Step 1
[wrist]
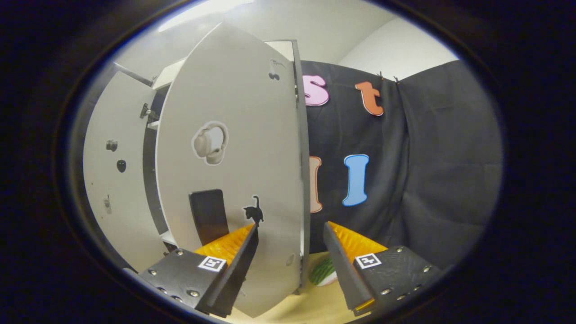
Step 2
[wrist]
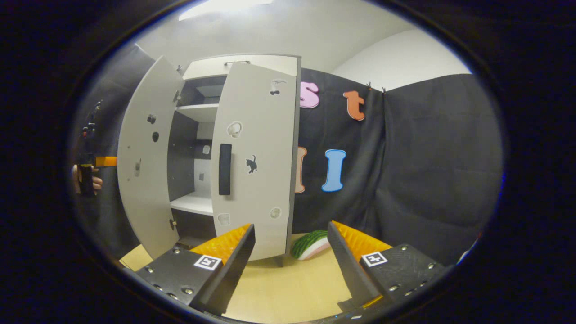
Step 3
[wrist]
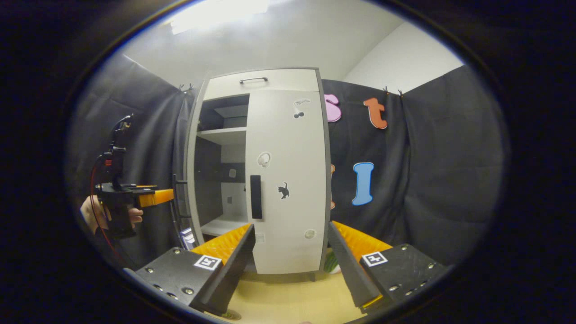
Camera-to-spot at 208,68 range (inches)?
59.3 inches.
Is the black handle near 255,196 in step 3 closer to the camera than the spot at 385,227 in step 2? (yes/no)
Yes.
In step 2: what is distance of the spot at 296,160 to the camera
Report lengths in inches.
19.5 inches.
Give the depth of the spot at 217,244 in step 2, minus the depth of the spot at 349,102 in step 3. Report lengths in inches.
-30.4 inches.
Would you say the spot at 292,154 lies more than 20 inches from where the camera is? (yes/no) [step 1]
No.
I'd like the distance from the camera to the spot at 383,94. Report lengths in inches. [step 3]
35.0 inches.
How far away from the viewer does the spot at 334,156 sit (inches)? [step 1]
27.8 inches.
